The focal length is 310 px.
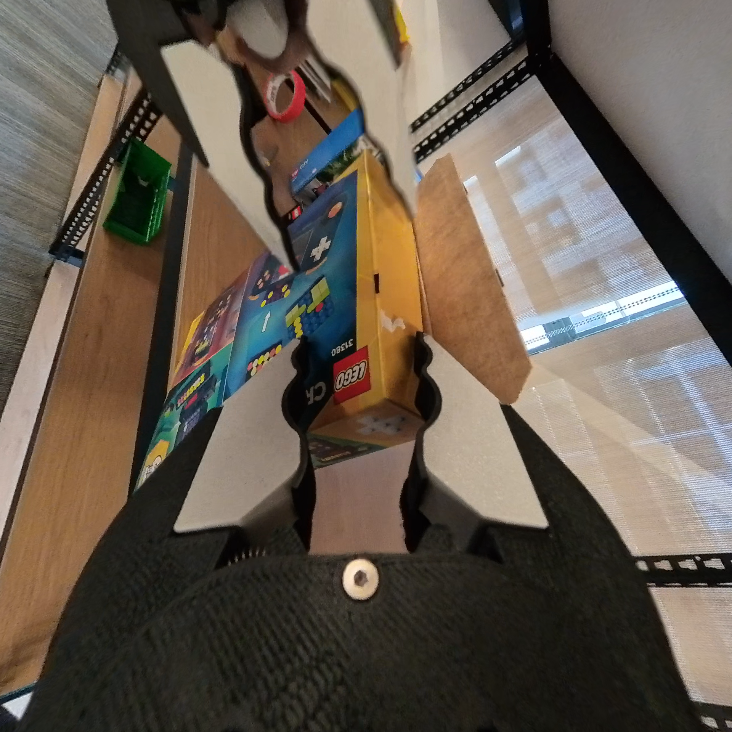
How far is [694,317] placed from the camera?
0.543 metres

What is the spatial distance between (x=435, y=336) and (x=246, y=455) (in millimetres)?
112

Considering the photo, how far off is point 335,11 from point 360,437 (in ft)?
0.558

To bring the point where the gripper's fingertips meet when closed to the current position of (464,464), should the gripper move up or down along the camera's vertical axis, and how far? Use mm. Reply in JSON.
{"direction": "down", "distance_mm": 37}

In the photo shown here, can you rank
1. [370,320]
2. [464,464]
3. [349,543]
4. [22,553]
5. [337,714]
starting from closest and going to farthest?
[337,714] → [464,464] → [370,320] → [349,543] → [22,553]

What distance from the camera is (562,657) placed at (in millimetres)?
42

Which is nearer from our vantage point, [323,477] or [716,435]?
[323,477]

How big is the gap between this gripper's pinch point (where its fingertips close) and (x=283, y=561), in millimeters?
111

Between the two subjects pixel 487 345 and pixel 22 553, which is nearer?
pixel 487 345

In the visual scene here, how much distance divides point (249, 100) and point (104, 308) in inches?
33.15

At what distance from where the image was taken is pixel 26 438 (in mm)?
958

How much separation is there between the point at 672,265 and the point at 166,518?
82.1 centimetres

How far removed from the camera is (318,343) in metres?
0.149

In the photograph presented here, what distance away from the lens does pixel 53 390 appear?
0.622m

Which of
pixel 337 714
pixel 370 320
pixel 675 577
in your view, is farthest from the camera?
pixel 675 577

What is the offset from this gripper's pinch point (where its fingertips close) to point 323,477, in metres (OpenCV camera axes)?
(-0.057, 0.170, 0.277)

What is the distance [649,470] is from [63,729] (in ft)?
2.404

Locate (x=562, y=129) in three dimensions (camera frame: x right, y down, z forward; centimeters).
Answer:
(48.8, -58.5, 76.1)

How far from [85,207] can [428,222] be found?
1.427m

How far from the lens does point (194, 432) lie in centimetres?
8.3

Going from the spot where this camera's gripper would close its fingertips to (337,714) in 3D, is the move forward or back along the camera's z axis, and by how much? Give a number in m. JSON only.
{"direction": "back", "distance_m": 0.115}

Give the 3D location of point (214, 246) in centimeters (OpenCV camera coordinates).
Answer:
(-20.4, -16.1, 41.4)

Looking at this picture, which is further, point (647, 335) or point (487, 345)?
point (647, 335)

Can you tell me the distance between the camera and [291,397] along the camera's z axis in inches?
3.89

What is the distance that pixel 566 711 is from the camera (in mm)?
38

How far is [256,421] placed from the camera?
87 millimetres

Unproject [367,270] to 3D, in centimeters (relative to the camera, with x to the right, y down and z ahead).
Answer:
(0.1, -4.5, 14.6)
